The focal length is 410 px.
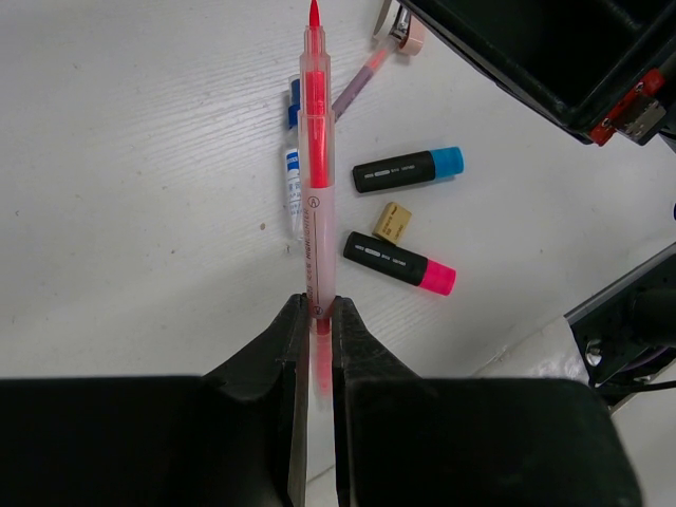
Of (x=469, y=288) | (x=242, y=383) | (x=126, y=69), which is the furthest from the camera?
(x=469, y=288)

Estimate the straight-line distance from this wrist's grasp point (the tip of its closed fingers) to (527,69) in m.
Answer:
0.095

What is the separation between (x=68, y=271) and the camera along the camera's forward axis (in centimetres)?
28.6

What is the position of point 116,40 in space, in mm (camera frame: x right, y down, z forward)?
(-164, -160, 300)

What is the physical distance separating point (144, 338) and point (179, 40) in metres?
0.227

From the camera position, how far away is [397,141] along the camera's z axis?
374mm

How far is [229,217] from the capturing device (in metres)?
0.323

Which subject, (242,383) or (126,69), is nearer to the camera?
(242,383)

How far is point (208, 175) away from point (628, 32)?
0.280 metres

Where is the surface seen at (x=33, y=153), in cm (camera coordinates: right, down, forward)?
(-21.1, -7.3, 28.1)

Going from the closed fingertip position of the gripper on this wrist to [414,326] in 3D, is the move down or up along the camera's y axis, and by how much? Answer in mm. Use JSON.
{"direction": "down", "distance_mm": 45}

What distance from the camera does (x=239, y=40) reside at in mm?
329

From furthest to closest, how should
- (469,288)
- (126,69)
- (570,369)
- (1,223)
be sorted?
(570,369)
(469,288)
(126,69)
(1,223)

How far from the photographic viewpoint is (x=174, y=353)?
12.11 inches

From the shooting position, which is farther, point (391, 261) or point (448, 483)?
point (391, 261)

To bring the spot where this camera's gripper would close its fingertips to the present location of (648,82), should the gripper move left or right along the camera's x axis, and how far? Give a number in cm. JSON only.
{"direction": "right", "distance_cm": 8.1}

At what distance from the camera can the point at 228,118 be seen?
0.325 meters

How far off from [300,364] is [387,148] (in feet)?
1.007

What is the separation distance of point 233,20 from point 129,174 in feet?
0.490

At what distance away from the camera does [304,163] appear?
0.394 feet

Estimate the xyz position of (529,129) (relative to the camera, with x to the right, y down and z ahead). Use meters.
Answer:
(0.195, -0.135, 0.425)

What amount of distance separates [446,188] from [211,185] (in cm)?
21.1

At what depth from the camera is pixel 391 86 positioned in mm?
373

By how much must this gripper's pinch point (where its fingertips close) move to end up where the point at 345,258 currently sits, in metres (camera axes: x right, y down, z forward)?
(0.010, -0.017, 0.205)

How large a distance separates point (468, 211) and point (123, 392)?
0.393m

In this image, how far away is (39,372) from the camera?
0.279 meters
